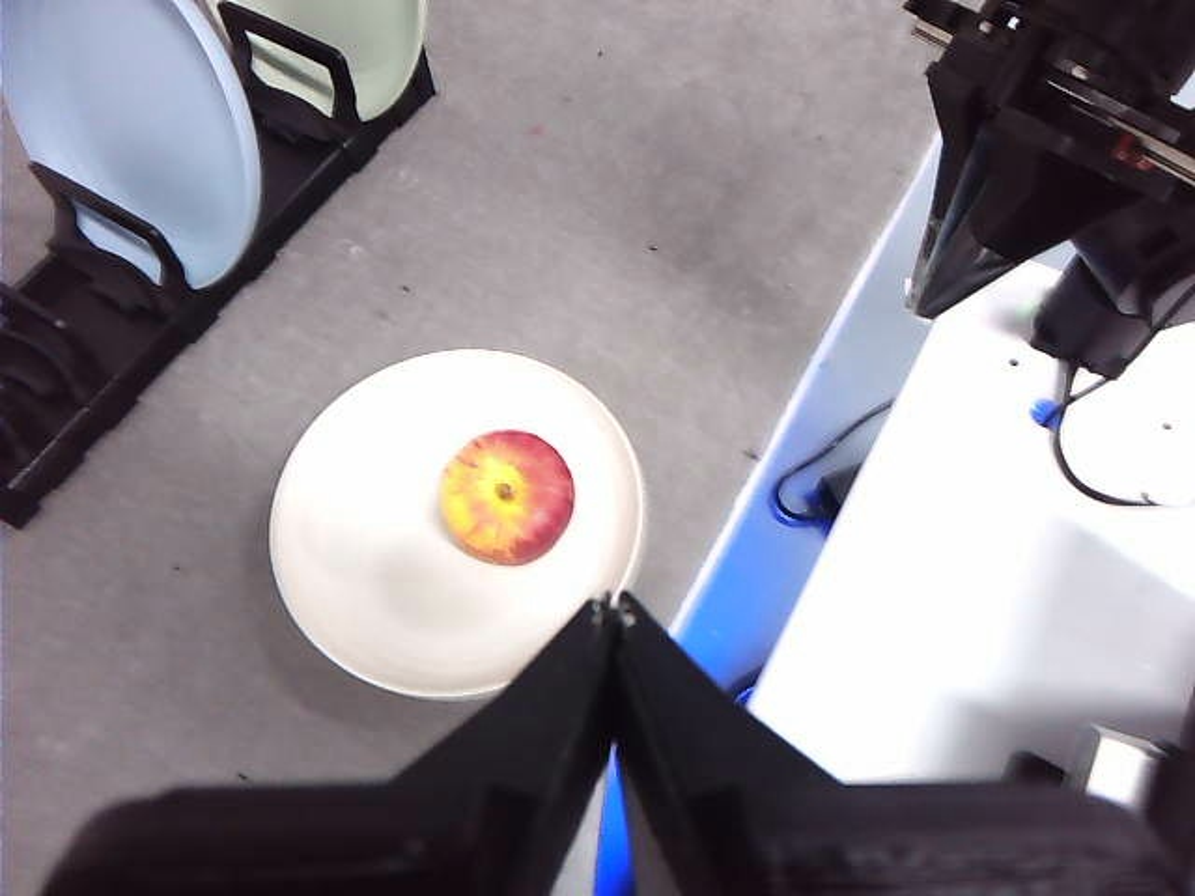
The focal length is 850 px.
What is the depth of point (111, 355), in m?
0.520
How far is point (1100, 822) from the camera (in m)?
0.054
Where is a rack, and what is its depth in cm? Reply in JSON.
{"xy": [88, 327], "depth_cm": 53.2}
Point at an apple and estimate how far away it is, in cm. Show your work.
Pixel: (508, 484)
Edges: (460, 450), (554, 544)
Size in the image = √((554 - 460)² + (544 - 450)²) = 133 px
True size ≈ 7.6 cm
Distance = focal length × true size / size in the image = 850 × 7.6 / 133 = 48.6 cm
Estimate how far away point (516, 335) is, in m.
0.544
